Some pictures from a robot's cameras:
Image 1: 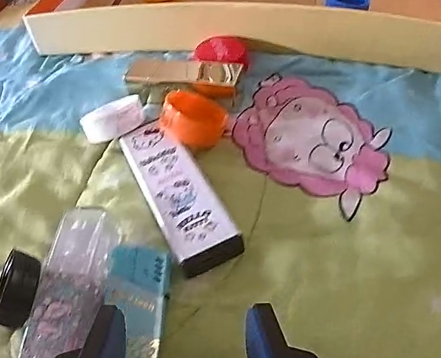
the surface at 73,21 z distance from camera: 24.4cm
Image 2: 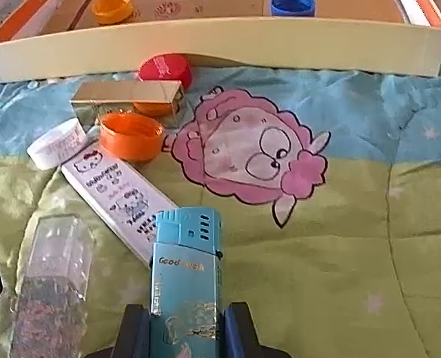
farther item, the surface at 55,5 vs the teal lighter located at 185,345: The surface at 55,5
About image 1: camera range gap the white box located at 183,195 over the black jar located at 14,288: 2.8cm
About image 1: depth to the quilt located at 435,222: 15.9cm
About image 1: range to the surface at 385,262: 15.0cm
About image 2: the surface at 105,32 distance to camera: 23.6cm
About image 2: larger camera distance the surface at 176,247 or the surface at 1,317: The surface at 1,317
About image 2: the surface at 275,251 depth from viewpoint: 16.1cm
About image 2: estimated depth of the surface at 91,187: 18.2cm
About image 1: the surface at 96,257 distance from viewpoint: 14.7cm
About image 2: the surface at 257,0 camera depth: 29.9cm
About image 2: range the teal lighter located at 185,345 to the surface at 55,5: 33.4cm
